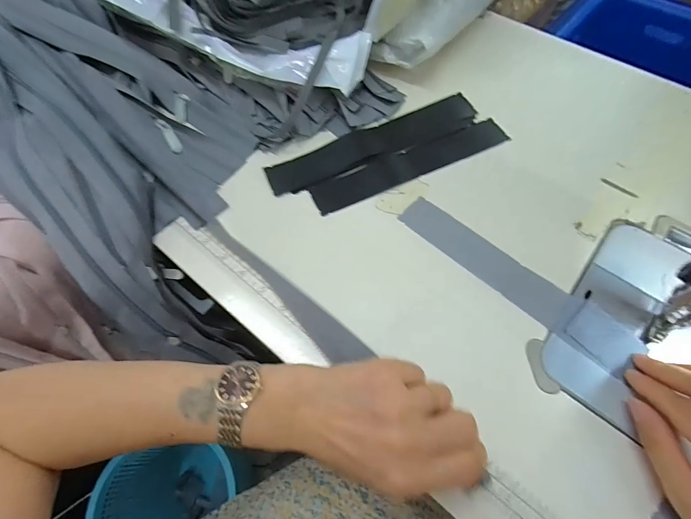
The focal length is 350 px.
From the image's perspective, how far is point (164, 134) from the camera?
1.221 feet

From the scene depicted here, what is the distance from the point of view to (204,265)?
31.8cm

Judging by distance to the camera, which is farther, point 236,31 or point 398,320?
point 236,31

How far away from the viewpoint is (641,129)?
0.379 meters

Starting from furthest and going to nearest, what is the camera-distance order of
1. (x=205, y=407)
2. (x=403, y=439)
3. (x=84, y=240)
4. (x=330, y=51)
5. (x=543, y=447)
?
1. (x=330, y=51)
2. (x=84, y=240)
3. (x=543, y=447)
4. (x=205, y=407)
5. (x=403, y=439)

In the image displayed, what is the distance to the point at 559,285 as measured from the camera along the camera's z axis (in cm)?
30.3

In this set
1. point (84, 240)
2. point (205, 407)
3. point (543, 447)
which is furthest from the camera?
point (84, 240)

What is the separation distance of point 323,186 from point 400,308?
0.481 ft

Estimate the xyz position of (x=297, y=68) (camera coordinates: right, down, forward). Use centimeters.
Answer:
(-4.9, -19.4, 35.2)

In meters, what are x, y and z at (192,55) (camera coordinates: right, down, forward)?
(-0.179, -0.238, 0.405)

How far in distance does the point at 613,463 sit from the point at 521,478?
6.7cm

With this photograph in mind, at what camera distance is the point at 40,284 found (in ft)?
1.052

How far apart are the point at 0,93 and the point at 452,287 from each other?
469 mm

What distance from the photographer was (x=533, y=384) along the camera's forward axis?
26.7cm

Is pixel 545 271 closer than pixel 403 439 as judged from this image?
No

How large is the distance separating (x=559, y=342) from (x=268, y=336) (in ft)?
0.848

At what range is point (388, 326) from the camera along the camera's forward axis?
30.9 centimetres

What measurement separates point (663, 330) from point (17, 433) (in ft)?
1.471

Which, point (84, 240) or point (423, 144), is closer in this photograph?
point (84, 240)

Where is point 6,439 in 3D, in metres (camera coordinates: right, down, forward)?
(-0.191, 0.102, 0.195)

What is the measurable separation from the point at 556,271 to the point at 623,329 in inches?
2.55

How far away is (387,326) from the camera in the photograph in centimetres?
30.9

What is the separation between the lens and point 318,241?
1.075 ft
